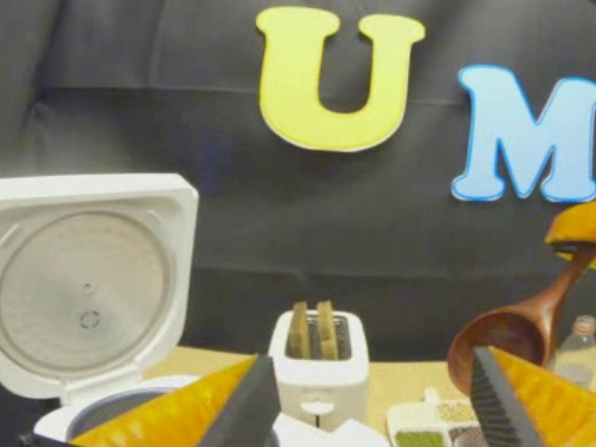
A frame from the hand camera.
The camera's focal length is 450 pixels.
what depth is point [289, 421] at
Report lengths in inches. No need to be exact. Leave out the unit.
18

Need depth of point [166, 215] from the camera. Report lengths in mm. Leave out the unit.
462

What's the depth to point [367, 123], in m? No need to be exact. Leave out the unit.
0.89

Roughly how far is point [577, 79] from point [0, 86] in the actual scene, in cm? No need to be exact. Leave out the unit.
130

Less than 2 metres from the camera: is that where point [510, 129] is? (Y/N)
Y

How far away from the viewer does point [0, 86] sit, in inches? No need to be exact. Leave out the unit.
29

